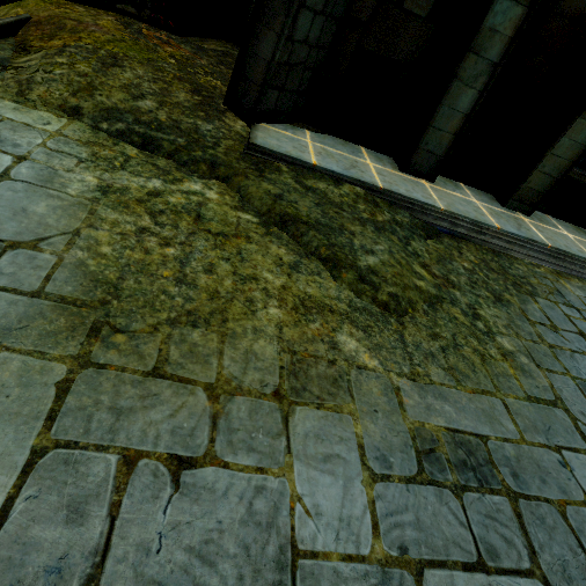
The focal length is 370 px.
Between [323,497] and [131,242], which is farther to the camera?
[131,242]

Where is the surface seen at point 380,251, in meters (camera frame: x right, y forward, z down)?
(1.05, 4.54, -0.50)

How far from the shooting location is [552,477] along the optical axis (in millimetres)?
3027

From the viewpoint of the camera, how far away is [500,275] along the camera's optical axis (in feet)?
18.7

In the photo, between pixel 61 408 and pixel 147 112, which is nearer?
pixel 61 408

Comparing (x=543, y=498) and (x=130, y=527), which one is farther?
(x=543, y=498)

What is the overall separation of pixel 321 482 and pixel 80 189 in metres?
3.37

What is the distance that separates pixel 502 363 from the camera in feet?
13.0

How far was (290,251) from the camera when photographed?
4081mm

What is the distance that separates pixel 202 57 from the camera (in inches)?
284

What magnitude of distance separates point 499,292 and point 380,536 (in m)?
4.10

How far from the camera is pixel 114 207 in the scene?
3523 mm

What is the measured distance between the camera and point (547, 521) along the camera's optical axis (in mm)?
2686

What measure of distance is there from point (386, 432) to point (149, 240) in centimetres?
258

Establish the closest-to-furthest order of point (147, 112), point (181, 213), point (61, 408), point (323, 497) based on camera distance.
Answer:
point (61, 408)
point (323, 497)
point (181, 213)
point (147, 112)

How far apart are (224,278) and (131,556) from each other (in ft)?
7.08

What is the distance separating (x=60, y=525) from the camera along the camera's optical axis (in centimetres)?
166

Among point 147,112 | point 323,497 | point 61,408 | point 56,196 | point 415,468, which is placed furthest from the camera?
point 147,112

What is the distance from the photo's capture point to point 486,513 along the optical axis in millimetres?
2566

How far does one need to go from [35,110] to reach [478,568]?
6051 mm

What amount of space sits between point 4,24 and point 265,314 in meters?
6.39

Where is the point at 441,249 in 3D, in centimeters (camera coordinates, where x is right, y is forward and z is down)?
(221, 563, -64)

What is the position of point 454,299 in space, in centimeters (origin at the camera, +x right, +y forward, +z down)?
(197, 462, 8)
